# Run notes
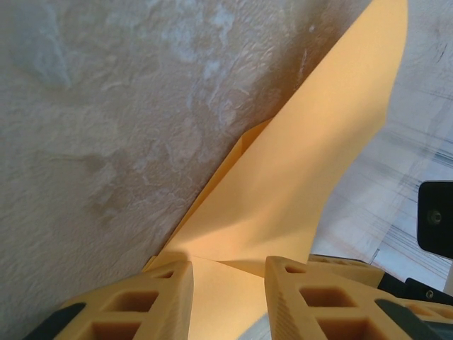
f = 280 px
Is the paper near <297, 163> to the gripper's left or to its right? Right
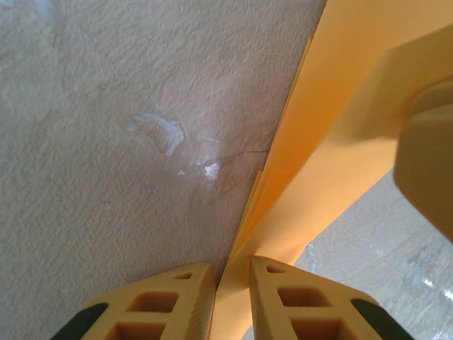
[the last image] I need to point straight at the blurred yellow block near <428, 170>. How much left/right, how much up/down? Right: 1.4 inches, then up: 2.0 inches
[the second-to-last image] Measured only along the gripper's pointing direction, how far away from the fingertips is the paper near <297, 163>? 1.3 inches
